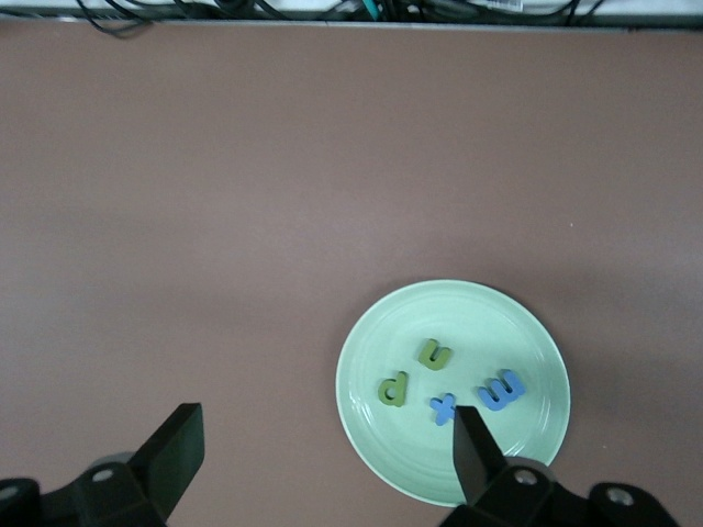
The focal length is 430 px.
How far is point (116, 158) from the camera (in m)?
0.475
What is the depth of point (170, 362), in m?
0.461
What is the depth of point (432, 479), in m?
0.385
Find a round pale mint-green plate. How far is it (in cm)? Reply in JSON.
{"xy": [494, 337], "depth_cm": 37.8}
